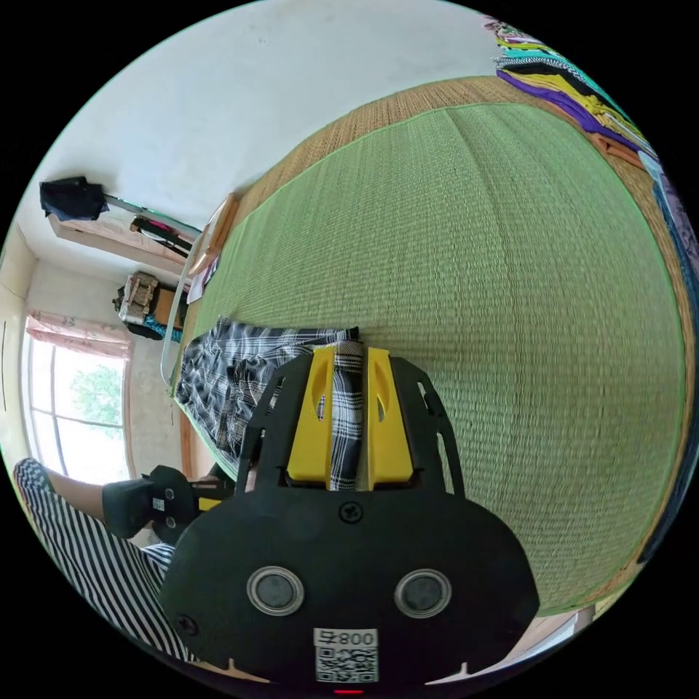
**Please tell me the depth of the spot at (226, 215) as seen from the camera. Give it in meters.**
0.797 meters

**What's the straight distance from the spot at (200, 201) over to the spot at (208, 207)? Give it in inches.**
3.1 inches

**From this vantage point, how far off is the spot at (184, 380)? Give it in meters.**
0.678 meters

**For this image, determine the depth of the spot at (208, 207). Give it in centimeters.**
92.2 centimeters

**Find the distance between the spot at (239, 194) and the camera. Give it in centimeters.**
85.4 centimeters

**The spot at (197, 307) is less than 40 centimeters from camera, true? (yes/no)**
no

